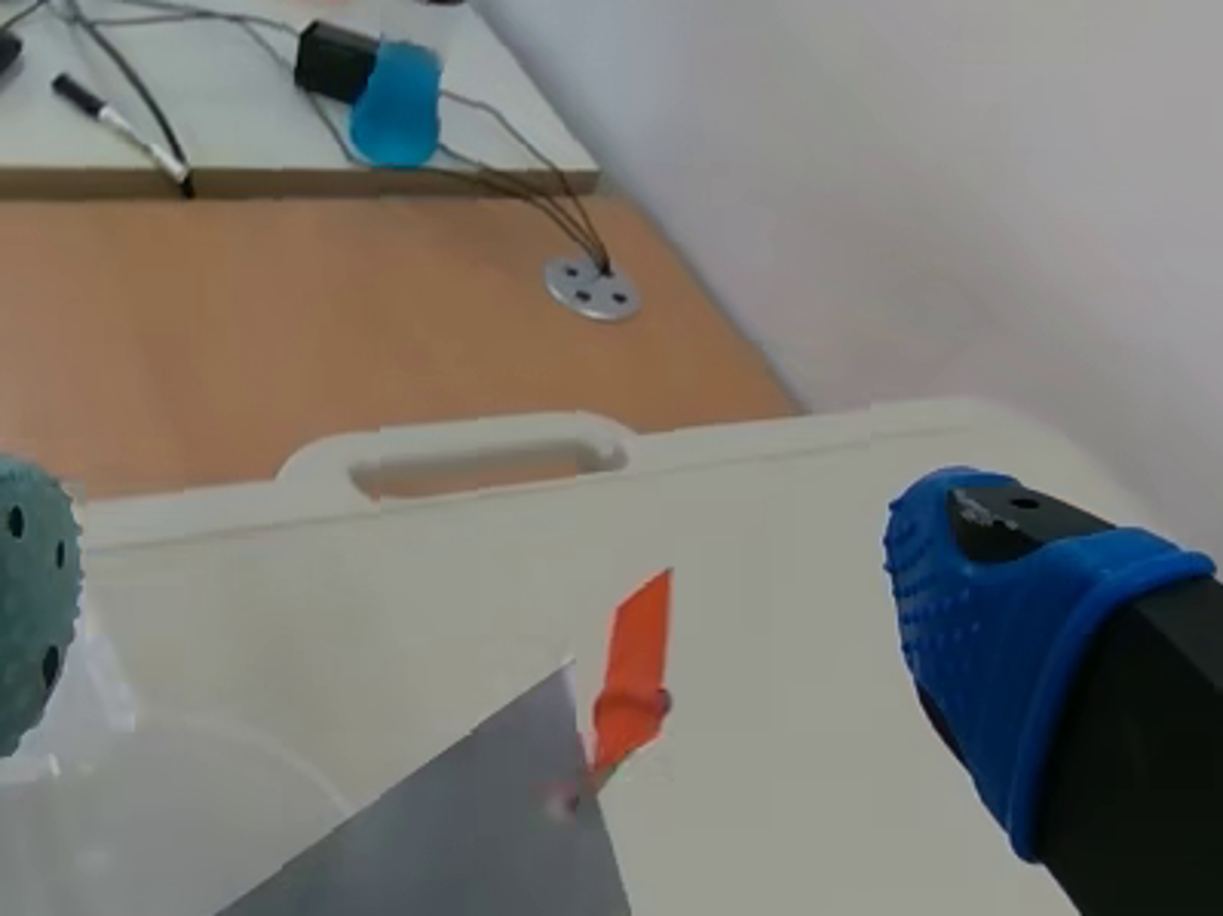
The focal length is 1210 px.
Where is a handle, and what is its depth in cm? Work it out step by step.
Location: (403, 458)
Endpoints: (280, 475), (639, 439)
Size in pixels = sqrt((639 - 280)**2 + (475 - 439)**2) = 361 px
Physical size ~ 12.8 cm
Distance = focal length * physical size / size in pixels = 1210 * 12.8 / 361 = 42.9 cm
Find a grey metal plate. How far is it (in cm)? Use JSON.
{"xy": [470, 877], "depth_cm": 17.8}
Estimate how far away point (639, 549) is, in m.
0.393
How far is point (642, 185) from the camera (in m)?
0.989
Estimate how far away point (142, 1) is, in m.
0.967
